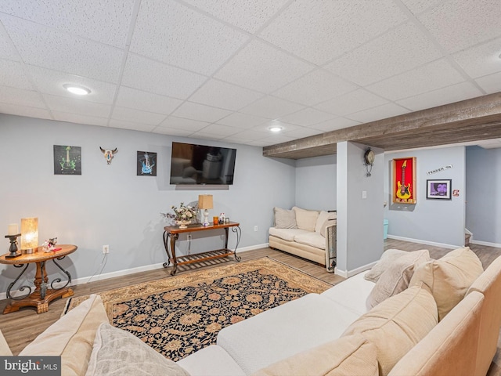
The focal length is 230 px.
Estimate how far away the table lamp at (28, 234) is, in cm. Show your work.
Endpoints: (30, 217), (29, 250)
True span ≈ 40.0 cm
Span in the image = √((30 - 29)² + (250 - 217)²) = 33 px
Depth = focal length × true span / span in the image = 230 × 40.0 / 33 = 278.8 cm
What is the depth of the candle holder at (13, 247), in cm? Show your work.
Endpoints: (12, 234), (12, 257)
True span ≈ 27.5 cm
Span in the image = 257 - 234 = 23 px
Depth = focal length × true span / span in the image = 230 × 27.5 / 23 = 275.0 cm
